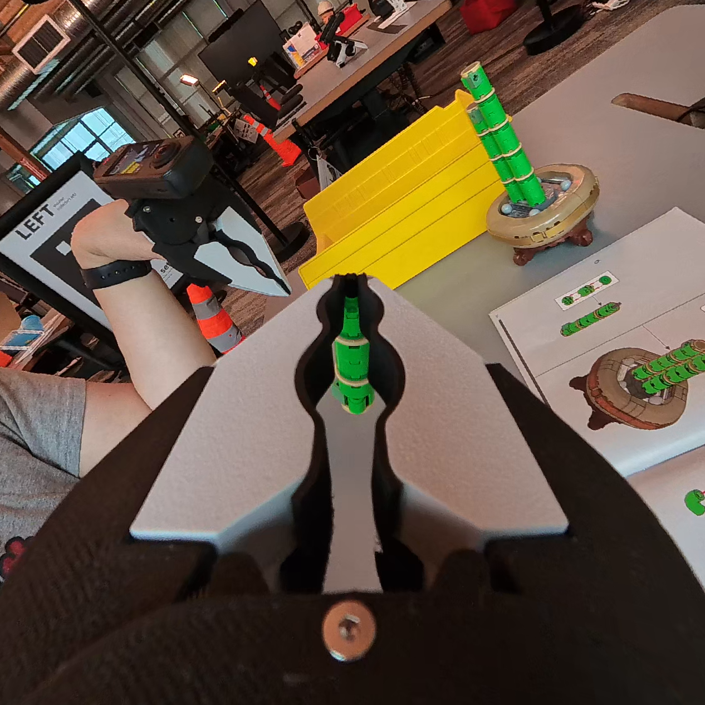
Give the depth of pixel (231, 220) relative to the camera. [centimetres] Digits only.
41.2

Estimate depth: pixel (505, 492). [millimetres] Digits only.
71

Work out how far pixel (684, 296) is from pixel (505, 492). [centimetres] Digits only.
32.9

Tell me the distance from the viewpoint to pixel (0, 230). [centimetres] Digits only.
74.3

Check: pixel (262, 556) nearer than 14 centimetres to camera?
yes

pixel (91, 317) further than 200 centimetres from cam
no

